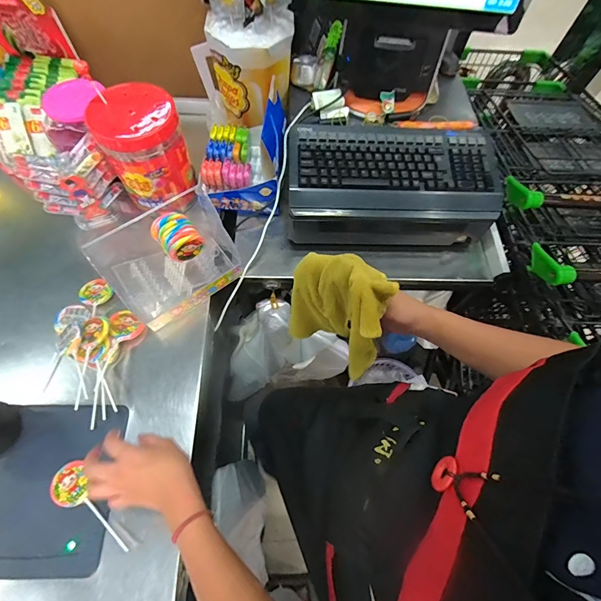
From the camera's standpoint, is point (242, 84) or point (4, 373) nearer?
point (4, 373)

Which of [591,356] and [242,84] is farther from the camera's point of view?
[242,84]

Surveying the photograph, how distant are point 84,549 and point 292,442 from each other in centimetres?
33.5

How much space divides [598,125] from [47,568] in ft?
4.99

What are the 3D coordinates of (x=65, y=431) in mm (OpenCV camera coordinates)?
(-380, 212, 551)

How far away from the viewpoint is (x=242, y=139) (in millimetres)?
721

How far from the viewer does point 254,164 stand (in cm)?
76.0

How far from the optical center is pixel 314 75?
0.72 m

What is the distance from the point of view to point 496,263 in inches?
28.04

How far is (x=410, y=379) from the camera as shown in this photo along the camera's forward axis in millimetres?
1209

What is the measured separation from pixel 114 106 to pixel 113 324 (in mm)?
383

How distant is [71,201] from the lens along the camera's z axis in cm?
66.9

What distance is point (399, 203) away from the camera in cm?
64.4

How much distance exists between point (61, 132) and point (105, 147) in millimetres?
184

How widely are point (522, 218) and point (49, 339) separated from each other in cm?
97.6

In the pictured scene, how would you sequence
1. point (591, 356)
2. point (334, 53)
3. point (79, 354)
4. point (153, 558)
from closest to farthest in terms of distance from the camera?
point (591, 356) < point (153, 558) < point (79, 354) < point (334, 53)

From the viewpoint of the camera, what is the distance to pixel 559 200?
667 mm

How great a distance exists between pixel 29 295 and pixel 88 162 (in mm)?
278

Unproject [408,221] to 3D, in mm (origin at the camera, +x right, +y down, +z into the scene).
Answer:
(209, -152, 660)

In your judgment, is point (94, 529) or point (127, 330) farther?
point (127, 330)

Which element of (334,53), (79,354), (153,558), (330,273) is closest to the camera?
(330,273)

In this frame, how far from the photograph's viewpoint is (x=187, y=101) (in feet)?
2.78

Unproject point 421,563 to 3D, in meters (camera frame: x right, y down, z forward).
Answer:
(0.077, 0.167, 0.217)
